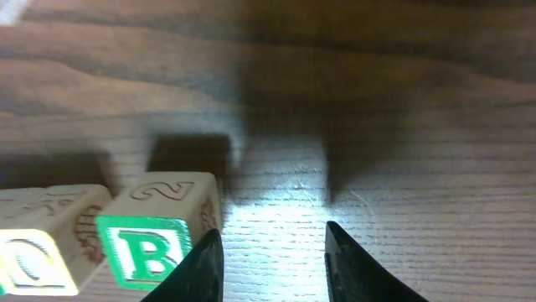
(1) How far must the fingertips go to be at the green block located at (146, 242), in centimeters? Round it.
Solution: About 4cm straight-line.
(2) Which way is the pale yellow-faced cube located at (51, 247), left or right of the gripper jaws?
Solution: Should be left.
